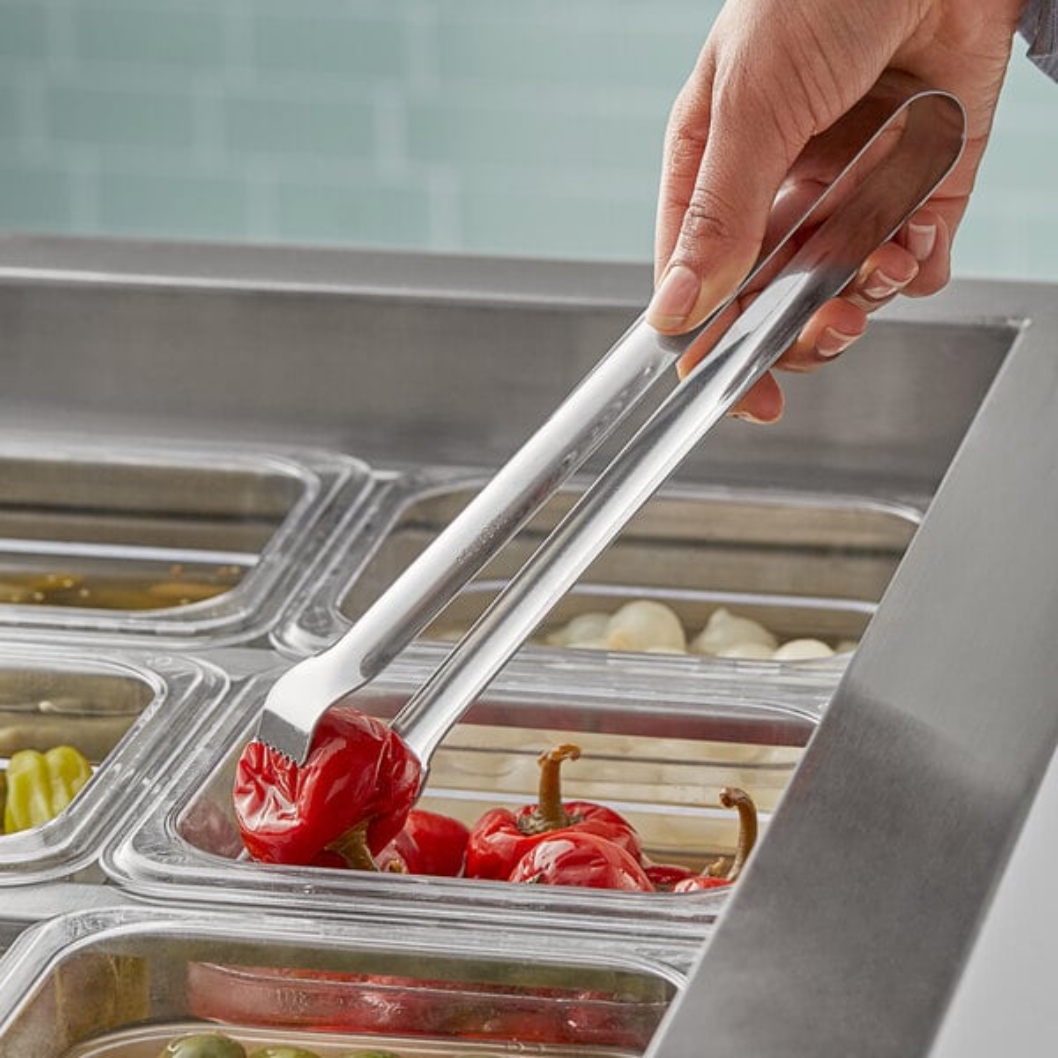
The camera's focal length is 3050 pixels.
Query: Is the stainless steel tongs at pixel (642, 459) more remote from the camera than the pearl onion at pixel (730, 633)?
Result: No
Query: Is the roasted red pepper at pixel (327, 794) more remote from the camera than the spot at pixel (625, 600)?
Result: No
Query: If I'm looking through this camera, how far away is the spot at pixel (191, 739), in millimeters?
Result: It's 803 millimeters away.
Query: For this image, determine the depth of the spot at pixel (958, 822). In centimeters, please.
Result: I'd estimate 58.2 centimeters.
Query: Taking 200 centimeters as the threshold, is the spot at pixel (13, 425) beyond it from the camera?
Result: No
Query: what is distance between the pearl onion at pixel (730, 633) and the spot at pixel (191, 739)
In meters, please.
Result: My estimate is 0.222 meters.
